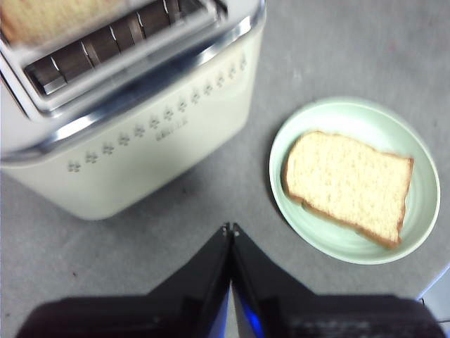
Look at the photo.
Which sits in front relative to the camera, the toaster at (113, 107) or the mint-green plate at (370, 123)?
the toaster

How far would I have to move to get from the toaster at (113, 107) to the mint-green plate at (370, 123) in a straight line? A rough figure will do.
13 in

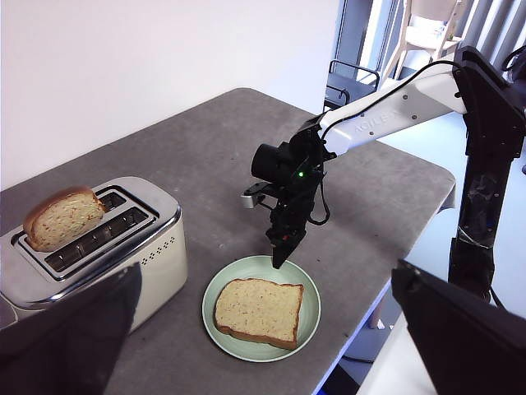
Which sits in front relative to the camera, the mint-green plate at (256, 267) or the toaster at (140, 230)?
the toaster

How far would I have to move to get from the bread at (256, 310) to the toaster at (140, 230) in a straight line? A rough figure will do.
9 in

